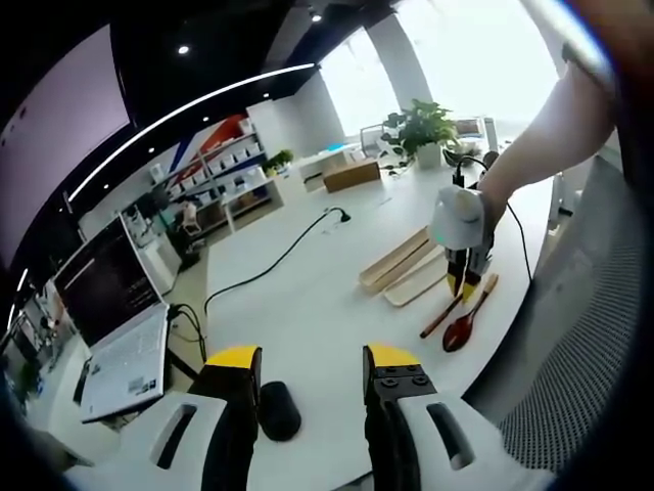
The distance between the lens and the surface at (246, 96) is 3.913 meters.
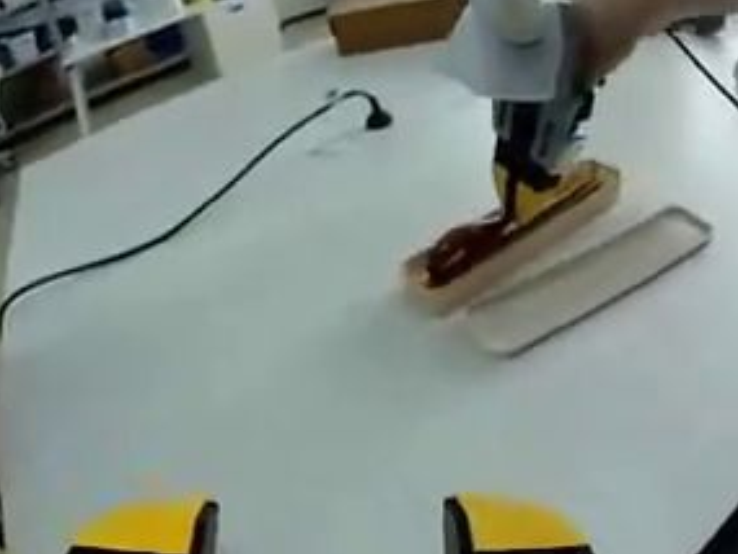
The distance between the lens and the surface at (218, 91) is 1.053 meters.
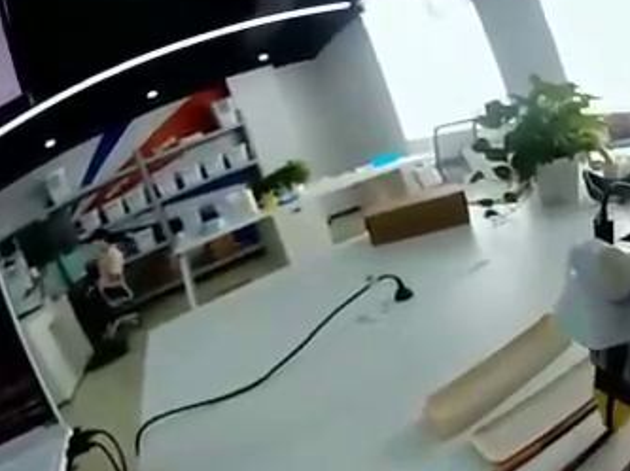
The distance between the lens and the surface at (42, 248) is 3.642 meters.
